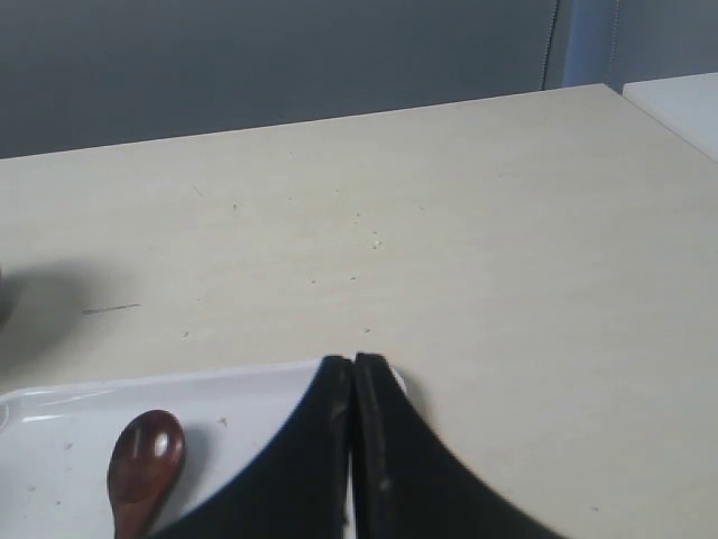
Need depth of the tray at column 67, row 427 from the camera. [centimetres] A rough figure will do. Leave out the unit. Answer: 33
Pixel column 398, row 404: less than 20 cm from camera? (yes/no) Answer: Yes.
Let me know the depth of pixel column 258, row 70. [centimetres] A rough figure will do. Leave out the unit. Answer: 88
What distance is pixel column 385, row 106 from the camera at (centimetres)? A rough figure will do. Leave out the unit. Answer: 95
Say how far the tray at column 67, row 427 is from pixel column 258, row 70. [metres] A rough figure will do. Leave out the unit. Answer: 0.67
